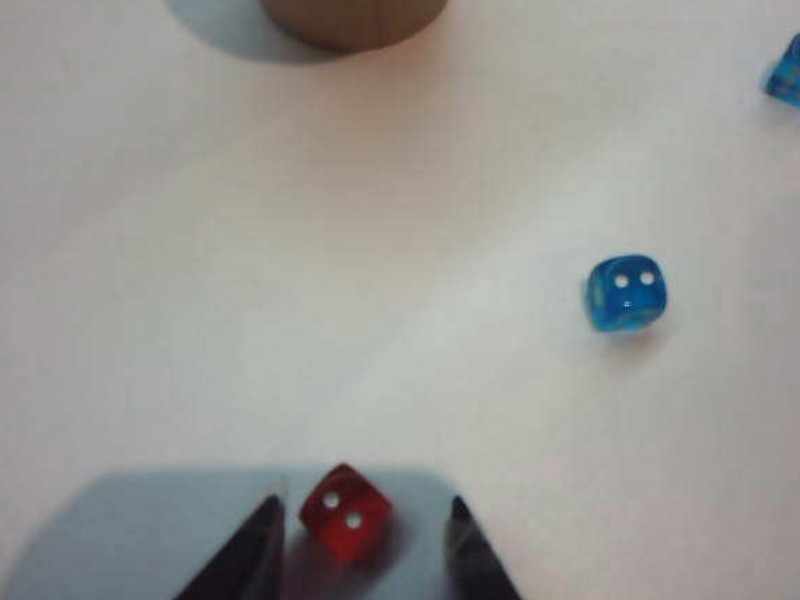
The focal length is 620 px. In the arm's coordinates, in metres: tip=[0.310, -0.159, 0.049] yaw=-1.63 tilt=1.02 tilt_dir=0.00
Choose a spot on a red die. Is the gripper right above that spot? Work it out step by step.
Red die: pixel (346, 512)
Where the gripper would land: (368, 526)
Gap right in the image ≈ -0.003 m
Gap up in the image ≈ 0.002 m
Image right, in the arm's axes = (cos(yaw), sin(yaw)) = (cos(-1.63), sin(-1.63)) = (-0.059, -0.998)
Image up, in the arm's axes = (-sin(yaw), cos(yaw)) = (0.998, -0.059)
Move = gap right × image right + gap up × image up = -0.003 × (-0.059, -0.998) + 0.002 × (0.998, -0.059) = (0.002, 0.003) m
Target = tip + move = (0.310, -0.159) + (0.002, 0.003) = (0.312, -0.156) m
Length of the move = √(0.002² + 0.003²) = 0.004 m
Lined up (within 0.02 m)? 0.004 < 0.02, so yes
